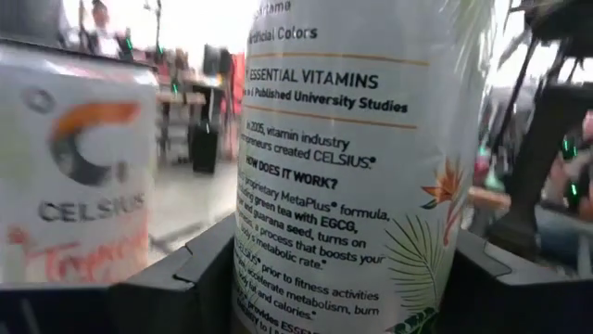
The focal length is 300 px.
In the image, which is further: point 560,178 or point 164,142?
point 164,142

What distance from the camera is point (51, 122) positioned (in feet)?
0.328

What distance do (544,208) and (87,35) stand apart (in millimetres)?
4071

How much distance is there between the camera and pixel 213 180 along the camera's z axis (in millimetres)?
3380

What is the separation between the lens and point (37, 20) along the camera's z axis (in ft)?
10.500

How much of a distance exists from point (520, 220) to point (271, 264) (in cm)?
63.9

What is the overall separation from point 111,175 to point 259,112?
8.5cm

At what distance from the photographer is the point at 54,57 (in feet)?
0.323

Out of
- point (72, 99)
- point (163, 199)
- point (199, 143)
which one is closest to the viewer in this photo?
point (72, 99)

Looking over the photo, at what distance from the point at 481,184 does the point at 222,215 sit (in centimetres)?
195.7

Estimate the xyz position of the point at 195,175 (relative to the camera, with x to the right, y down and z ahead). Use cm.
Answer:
(-117.2, 7.3, 343.4)

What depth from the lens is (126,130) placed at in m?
0.116

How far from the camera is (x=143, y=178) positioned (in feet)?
0.425

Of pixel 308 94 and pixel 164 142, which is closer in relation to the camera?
pixel 308 94

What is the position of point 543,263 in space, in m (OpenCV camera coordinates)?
(1.309, 0.500, 1.585)

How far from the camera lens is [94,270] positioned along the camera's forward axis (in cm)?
12.0

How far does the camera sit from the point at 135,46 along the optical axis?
336.9 centimetres

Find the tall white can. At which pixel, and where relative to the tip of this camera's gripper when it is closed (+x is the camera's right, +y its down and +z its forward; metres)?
(360, 176), offset (0.001, -0.018, -0.054)
